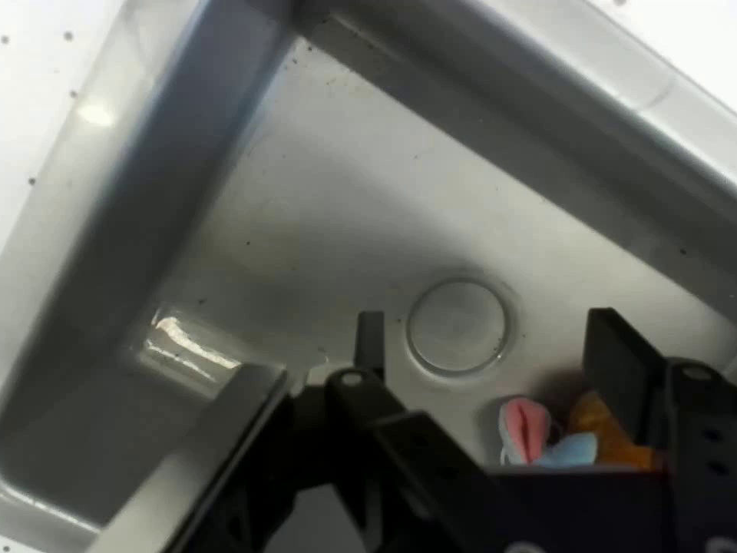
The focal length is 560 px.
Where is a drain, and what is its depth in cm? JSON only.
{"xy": [457, 321], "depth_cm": 21.9}
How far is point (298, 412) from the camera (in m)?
0.118
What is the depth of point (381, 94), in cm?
19.4
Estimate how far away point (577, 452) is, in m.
0.199
